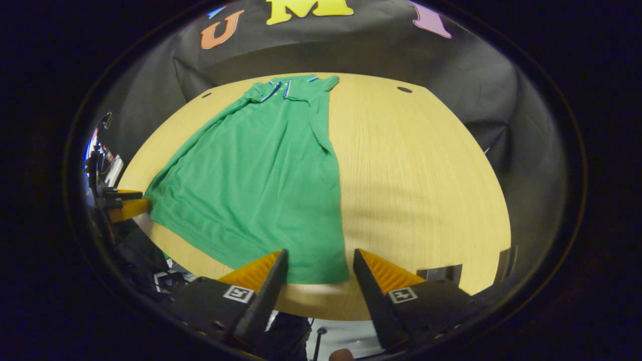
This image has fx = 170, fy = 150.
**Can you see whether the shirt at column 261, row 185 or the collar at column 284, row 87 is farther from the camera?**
The collar

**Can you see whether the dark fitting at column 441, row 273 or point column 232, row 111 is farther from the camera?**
Point column 232, row 111

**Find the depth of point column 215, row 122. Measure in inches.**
10.9in

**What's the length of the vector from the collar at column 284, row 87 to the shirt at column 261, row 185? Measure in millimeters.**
377mm

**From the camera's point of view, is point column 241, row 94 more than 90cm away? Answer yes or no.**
No

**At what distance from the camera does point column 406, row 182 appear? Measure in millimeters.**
186mm

